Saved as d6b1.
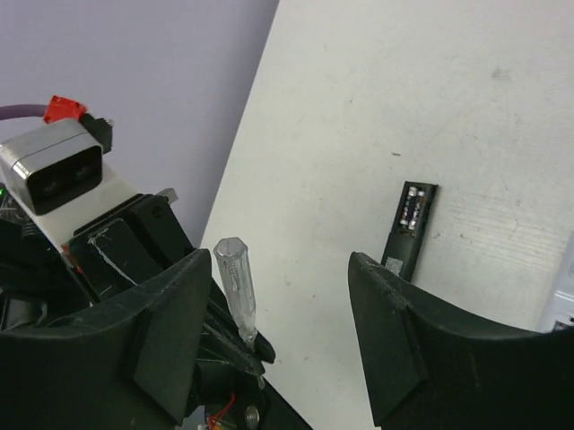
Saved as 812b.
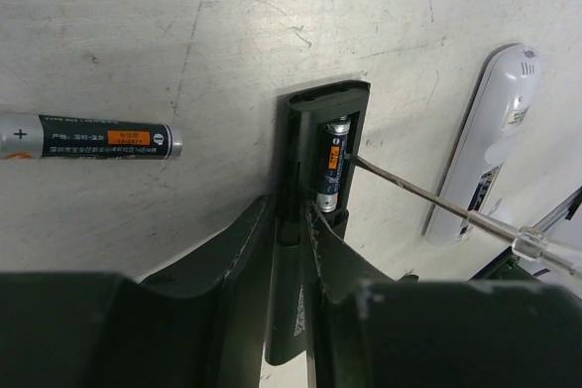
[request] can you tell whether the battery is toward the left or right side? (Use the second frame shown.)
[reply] left
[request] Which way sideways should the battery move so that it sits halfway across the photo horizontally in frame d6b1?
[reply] left
